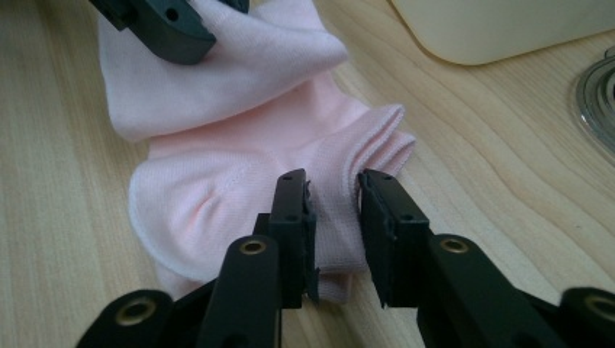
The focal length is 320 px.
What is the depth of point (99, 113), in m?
0.136
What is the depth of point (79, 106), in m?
0.137
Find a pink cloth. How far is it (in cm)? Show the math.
Location: (221, 150)
Opposite edges: (150, 150), (409, 150)
Size in pixels = 409 - 150 = 259 px
Physical size ≈ 8.9 cm
Depth = focal length × physical size / size in pixels = 320 × 8.9 / 259 = 11.0 cm
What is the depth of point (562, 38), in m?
0.145
